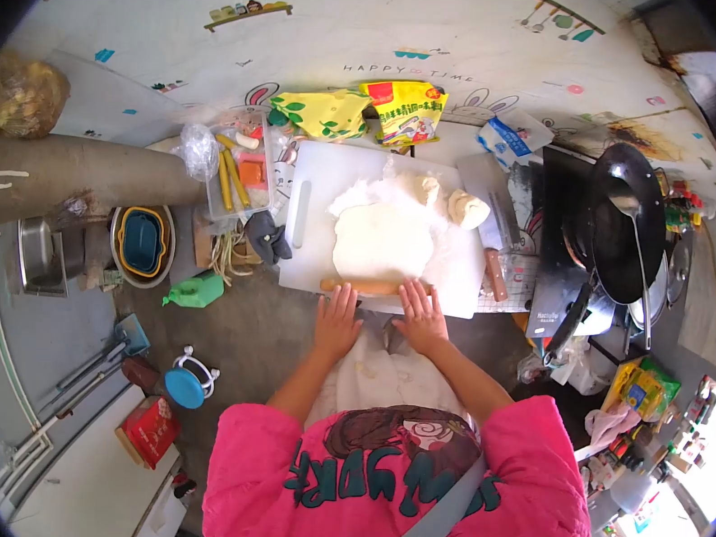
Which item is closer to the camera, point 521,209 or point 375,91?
point 375,91

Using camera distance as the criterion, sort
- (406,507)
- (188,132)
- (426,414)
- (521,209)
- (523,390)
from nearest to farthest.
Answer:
(406,507)
(426,414)
(188,132)
(521,209)
(523,390)

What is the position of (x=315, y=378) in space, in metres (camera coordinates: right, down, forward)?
(-0.075, 0.190, 0.455)

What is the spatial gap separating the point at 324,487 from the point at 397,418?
0.114 meters

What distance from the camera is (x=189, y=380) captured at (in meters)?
1.157

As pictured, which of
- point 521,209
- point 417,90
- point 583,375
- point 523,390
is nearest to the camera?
point 417,90

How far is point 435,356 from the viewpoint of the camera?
19.36 inches

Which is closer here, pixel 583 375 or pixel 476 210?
pixel 476 210

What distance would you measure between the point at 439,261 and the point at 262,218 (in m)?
0.385

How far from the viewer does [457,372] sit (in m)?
0.437

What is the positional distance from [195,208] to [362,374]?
98.6 cm

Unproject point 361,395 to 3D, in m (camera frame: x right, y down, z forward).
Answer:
(0.005, 0.191, 0.389)

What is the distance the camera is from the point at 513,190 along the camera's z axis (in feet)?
1.805

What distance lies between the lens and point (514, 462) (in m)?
0.204

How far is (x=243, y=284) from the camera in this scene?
50.82 inches

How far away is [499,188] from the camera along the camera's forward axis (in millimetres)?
539

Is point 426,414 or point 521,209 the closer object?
point 426,414

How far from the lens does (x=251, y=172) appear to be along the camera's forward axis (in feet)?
1.724

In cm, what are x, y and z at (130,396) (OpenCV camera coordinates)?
(-149.5, 80.6, 121.2)

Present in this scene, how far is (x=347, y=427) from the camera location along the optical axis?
283 mm

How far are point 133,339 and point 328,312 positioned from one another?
1.518 metres

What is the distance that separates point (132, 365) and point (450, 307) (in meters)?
1.968

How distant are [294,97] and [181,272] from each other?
96.9 centimetres
